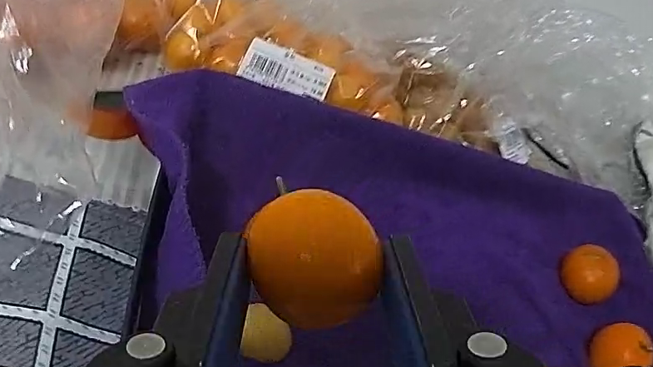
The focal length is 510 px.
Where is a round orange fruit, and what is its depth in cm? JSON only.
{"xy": [314, 252], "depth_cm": 10.9}
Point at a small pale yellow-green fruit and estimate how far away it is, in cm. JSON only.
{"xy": [269, 339], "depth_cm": 18.6}
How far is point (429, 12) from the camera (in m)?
0.375
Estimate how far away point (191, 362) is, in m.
0.073
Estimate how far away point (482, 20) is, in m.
0.383
